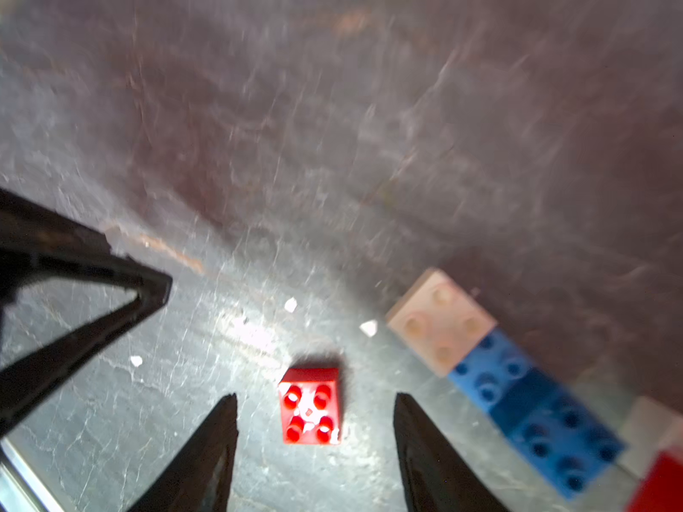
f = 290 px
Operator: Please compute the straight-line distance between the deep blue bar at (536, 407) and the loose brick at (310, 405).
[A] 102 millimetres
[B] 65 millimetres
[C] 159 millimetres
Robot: [A] 102 millimetres
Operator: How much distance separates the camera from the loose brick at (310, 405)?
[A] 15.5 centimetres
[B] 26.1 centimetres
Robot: [A] 15.5 centimetres
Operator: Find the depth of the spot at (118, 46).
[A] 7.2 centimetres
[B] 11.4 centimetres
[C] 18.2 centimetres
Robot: [C] 18.2 centimetres
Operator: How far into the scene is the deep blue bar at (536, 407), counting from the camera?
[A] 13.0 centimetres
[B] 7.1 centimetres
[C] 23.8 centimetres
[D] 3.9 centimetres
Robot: [A] 13.0 centimetres
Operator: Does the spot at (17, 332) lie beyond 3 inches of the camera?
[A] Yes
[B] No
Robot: [A] Yes
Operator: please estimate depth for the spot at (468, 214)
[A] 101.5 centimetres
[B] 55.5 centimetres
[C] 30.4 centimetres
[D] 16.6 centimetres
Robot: [D] 16.6 centimetres
